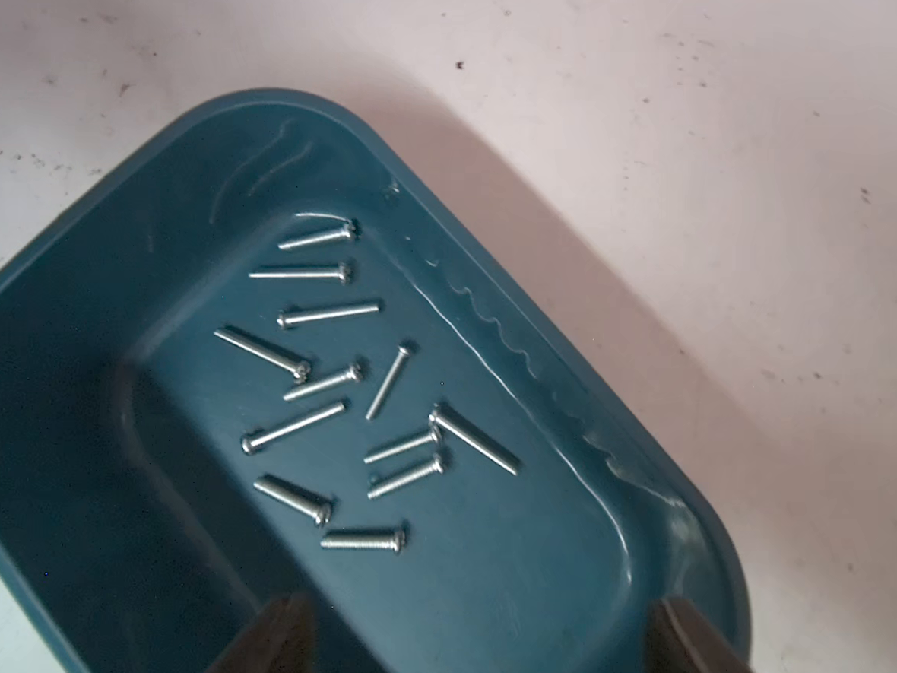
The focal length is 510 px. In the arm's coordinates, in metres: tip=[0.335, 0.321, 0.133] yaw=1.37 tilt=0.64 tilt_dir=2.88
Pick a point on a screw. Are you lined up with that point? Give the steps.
Screw: at (257, 440)
Where the gripper would land if lowered vertically: (481, 521)
Gap right in the image ≈ -0.092 m
Gap up in the image ≈ 0.030 m
Image right, in the arm's axes = (cos(yaw), sin(yaw)) = (cos(1.37), sin(1.37)) = (0.199, 0.980)
Image up, in the arm's axes = (-sin(yaw), cos(yaw)) = (-0.980, 0.199)
Move = gap right × image right + gap up × image up = -0.092 × (0.199, 0.980) + 0.030 × (-0.980, 0.199) = (-0.048, -0.084) m
Target = tip + move = (0.335, 0.321) + (-0.048, -0.084) = (0.287, 0.237) m
Length of the move = √((-0.048)² + (-0.084)²) = 0.097 m
Lined up (within 0.02 m)? 0.097 ≥ 0.02, so no
